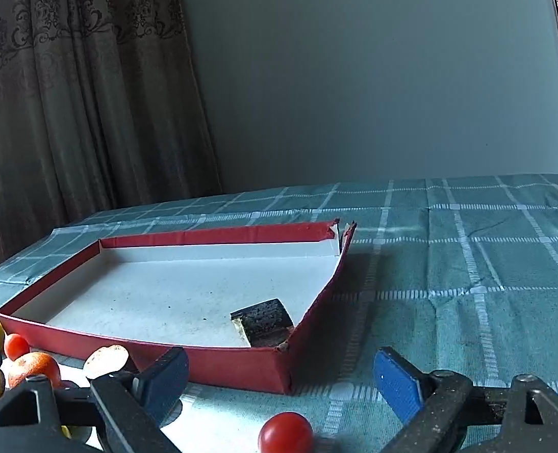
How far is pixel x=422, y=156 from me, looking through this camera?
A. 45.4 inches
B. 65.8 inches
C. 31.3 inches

A

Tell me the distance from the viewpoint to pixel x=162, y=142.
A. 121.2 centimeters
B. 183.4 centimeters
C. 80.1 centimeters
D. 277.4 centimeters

A

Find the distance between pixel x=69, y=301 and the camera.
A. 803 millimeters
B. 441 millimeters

B

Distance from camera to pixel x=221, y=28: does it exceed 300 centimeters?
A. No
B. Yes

A

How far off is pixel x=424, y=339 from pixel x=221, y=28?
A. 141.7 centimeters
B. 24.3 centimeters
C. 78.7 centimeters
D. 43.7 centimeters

A

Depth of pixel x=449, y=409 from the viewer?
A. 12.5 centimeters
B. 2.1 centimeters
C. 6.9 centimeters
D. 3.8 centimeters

C

